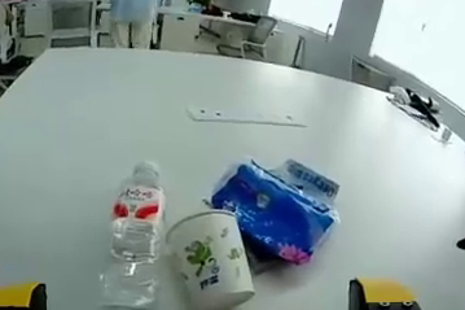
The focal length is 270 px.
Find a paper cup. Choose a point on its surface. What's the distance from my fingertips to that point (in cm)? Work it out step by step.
Where the fingertips would meet: at (192, 270), depth ~ 12.4 cm
Paper cup: at (205, 241), depth ~ 23.2 cm
Ahead = object depth - fingertip depth = 23.2 - 12.4 = 10.8 cm
Right of the fingertips ~ 0.9 cm
Down from the fingertips ~ 1.6 cm
Total distance = sqrt(ahead**2 + right**2 + down**2) = sqrt(10.8**2 + 0.9**2 + 1.6**2) = 11.0 cm
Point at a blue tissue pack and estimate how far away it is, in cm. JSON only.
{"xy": [283, 205], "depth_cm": 30.1}
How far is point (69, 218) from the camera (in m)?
0.295
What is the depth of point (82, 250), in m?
0.264
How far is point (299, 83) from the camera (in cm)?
97.9
